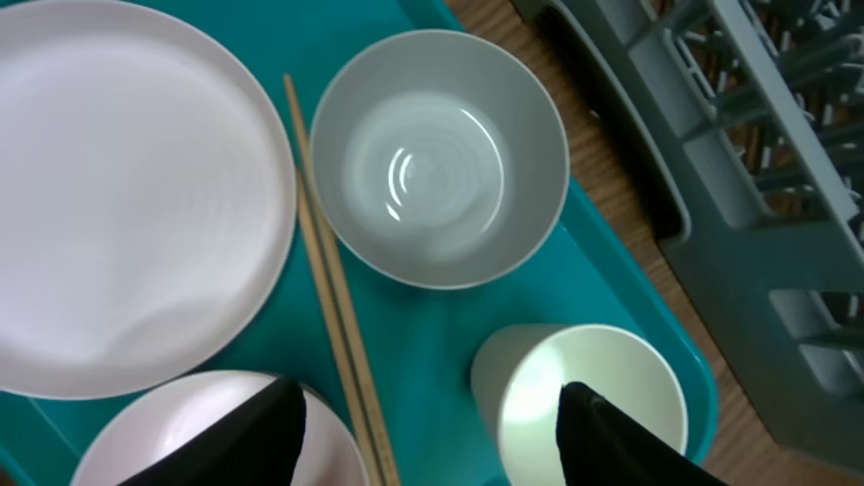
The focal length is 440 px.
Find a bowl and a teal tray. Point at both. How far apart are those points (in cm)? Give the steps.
Bowl: pixel (442, 155), depth: about 23.9 cm
Teal tray: pixel (581, 284), depth: about 25.5 cm
Offset across the image: about 10.8 cm
Depth offset = 25.5 - 23.9 = 1.6 cm
Straight-line distance = sqrt(offset across the image^2 + depth offset^2) = sqrt(10.8^2 + 1.6^2) = 10.9 cm
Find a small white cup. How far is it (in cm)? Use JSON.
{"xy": [618, 375], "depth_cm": 18.5}
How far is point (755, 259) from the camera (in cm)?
21.1
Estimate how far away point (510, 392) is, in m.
0.160
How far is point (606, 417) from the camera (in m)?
0.074
